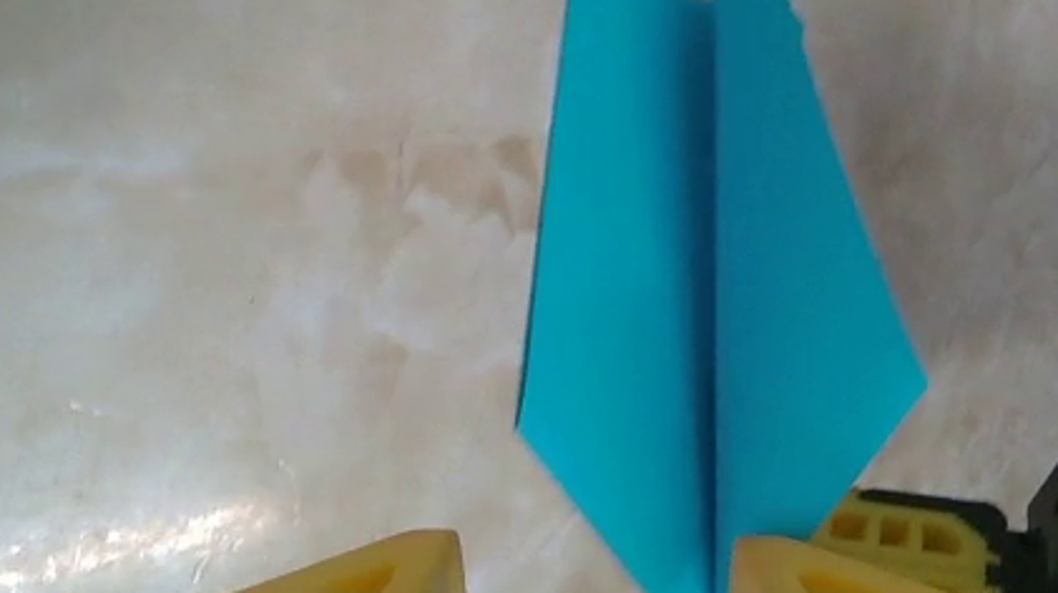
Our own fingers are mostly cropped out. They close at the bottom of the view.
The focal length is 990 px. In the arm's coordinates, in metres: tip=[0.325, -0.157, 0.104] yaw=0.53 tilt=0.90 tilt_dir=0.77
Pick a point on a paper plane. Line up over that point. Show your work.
Paper plane: at (704, 292)
Going straight down, the gripper lands at: (136, 347)
Gap right in the image ≈ 0.149 m
Gap up in the image ≈ -0.031 m, ignoring height (the point only appears above the landing spot because of the viewpoint)
Image right, in the arm's axes = (cos(yaw), sin(yaw)) = (cos(0.53), sin(0.53)) = (0.863, 0.506)
Image up, in the arm's axes = (-sin(yaw), cos(yaw)) = (-0.506, 0.863)
Move = gap right · image right + gap up · image up = 0.149 · (0.863, 0.506) + (-0.031) · (-0.506, 0.863) = (0.144, 0.049) m
Target = tip + move = (0.325, -0.157) + (0.144, 0.049) = (0.469, -0.108) m
Distance to move = √(0.144² + 0.049²) = 0.152 m
Lined up already (within 0.02 m)? 0.152 ≥ 0.02, so no
